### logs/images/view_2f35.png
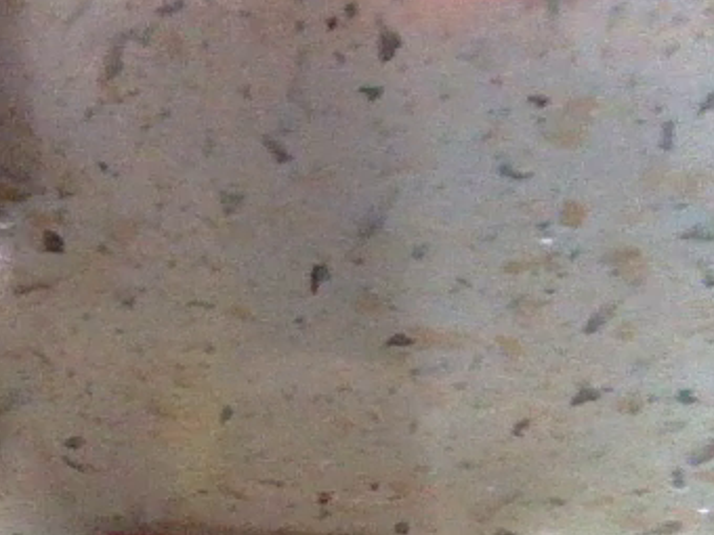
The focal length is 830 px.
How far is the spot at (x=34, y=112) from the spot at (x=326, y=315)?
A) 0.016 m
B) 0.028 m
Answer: B
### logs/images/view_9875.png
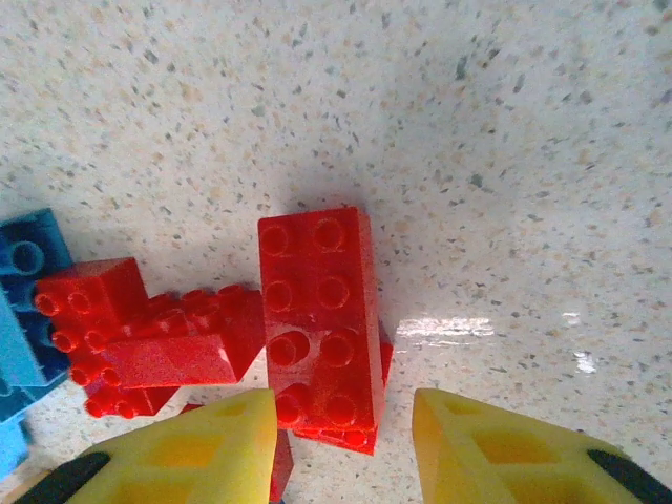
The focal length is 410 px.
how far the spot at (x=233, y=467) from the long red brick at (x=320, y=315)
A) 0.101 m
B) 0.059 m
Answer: B
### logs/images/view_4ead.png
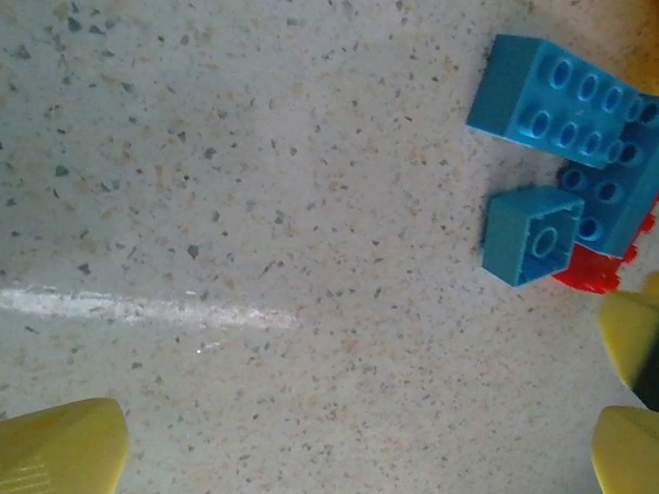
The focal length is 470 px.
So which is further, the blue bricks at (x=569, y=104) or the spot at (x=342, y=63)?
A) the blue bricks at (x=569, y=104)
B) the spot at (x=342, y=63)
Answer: A
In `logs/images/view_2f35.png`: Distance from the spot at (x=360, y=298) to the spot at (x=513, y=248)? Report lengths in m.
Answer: 0.013 m
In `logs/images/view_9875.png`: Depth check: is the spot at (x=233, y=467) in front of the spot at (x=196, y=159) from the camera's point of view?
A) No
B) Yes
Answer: B
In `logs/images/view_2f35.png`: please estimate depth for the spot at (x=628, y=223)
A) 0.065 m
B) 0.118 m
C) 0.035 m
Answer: A
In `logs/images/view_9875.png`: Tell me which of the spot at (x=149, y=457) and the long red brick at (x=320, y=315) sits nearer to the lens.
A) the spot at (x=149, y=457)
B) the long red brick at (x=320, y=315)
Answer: A
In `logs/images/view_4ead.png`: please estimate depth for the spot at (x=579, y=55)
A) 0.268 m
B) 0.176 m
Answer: B
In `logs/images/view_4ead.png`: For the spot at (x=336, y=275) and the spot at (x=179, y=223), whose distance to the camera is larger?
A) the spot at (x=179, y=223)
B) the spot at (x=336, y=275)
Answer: B
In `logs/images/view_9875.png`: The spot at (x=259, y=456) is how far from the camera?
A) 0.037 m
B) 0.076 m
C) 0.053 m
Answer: B
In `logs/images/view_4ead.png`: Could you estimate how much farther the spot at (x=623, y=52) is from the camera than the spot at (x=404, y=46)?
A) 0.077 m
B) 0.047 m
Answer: B
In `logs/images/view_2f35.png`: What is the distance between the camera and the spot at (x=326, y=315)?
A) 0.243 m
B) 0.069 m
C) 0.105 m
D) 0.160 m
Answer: B
